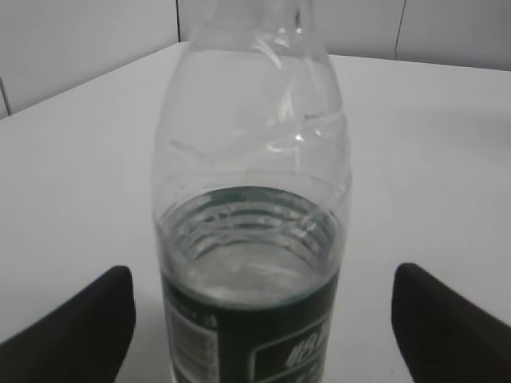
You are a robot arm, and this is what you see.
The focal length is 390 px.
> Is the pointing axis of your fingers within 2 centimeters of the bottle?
no
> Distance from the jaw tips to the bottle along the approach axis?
19.0 centimeters forward.
